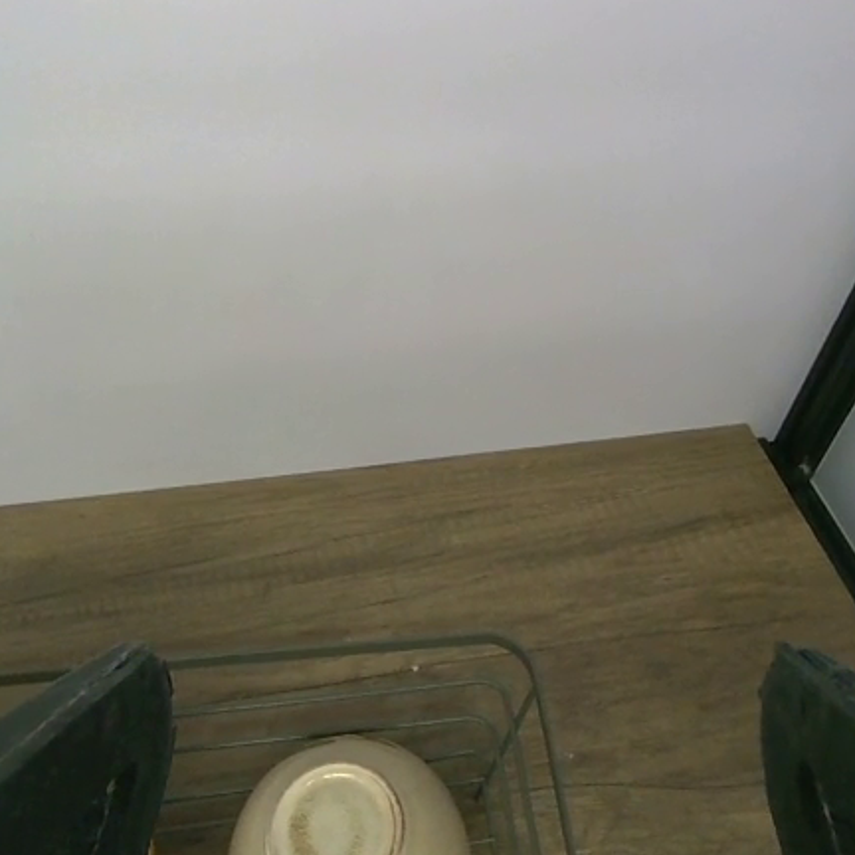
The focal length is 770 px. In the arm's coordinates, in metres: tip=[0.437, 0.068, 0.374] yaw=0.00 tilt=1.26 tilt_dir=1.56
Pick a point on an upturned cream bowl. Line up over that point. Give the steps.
Upturned cream bowl: pixel (343, 834)
Where the gripper would land: below the picture
Offset right in the picture ≈ -0.044 m
Offset up in the picture ≈ 0.071 m
Picture right, in the arm's axes = (cos(yaw), sin(yaw)) = (cos(0.00), sin(0.00)) = (1.000, 0.000)
Picture up, in the arm's axes = (-sin(yaw), cos(yaw)) = (0.000, 1.000)
Move = offset right × picture right + offset up × picture up = -0.044 × (1.000, 0.000) + 0.071 × (0.000, 1.000) = (-0.044, 0.071) m
Target = tip + move = (0.437, 0.068) + (-0.044, 0.071) = (0.393, 0.139) m
Distance to move = √((-0.044)² + 0.071²) = 0.084 m
Lined up before the move (within 0.02 m)? 0.084 ≥ 0.02, so no
